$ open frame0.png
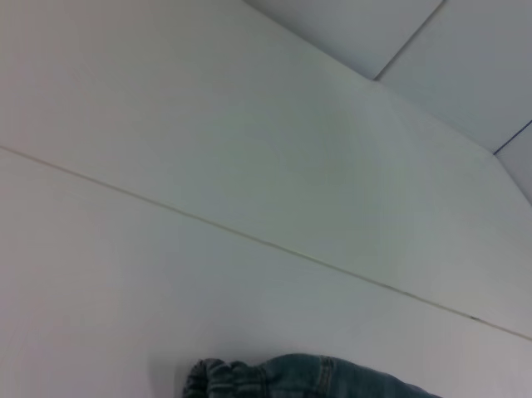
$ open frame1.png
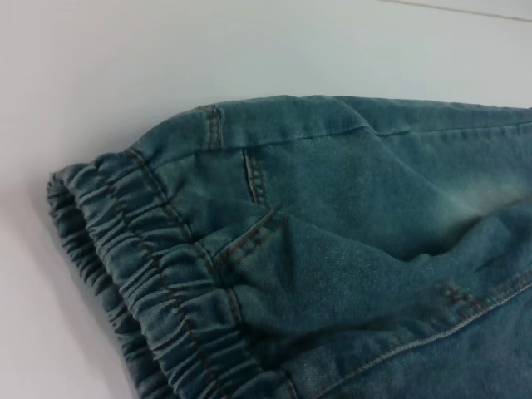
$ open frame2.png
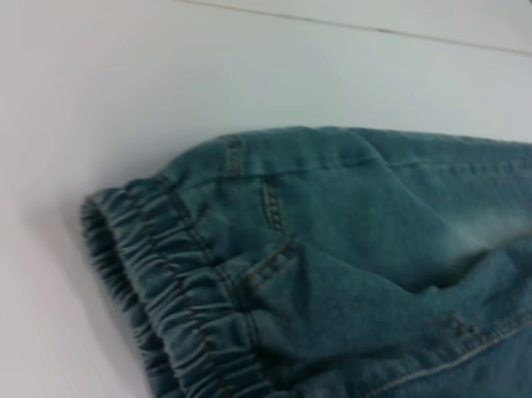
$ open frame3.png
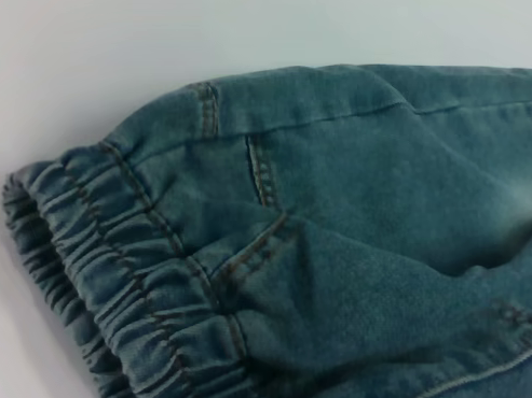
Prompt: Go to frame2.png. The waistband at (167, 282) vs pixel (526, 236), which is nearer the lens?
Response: The waistband at (167, 282)

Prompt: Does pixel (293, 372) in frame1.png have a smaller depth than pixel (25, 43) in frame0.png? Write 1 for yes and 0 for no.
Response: 1

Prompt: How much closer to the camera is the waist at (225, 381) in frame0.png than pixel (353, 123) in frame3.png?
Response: 5.6 cm

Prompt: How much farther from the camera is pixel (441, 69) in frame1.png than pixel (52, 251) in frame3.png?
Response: 27.2 cm

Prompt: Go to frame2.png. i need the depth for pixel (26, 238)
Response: 24.1 cm

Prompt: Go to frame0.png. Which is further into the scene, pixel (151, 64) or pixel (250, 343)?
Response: Pixel (151, 64)

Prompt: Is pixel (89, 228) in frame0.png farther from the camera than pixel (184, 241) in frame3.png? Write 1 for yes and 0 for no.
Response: 1

